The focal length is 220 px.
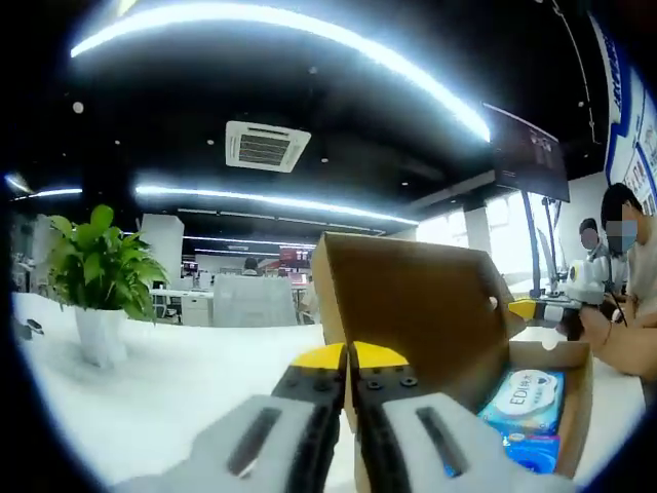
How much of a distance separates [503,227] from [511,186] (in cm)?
393.3

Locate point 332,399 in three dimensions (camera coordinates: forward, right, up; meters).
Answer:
(0.065, -0.004, -0.055)

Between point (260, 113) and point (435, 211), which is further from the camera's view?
point (435, 211)

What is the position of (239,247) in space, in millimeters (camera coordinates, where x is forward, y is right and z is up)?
(5251, -2745, 60)

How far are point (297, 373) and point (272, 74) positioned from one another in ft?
7.302

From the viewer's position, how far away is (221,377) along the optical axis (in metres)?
0.336

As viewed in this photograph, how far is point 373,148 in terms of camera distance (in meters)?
2.735

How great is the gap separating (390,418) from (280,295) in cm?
114.9

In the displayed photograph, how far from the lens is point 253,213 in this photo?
4.554m

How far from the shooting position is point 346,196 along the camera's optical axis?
4131 mm

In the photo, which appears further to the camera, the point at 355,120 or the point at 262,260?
the point at 262,260

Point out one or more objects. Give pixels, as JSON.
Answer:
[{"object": "potted plant", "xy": [98, 272]}, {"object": "white table", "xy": [154, 390]}, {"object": "brown cardboard shoe box", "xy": [575, 411]}, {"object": "person", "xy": [626, 298]}]

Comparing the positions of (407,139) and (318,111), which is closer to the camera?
(318,111)

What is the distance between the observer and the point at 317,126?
7.392ft

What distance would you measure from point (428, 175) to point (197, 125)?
11.768ft

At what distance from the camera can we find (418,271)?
0.224 m

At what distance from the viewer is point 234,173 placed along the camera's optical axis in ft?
9.502

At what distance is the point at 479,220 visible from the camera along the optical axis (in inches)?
156.93
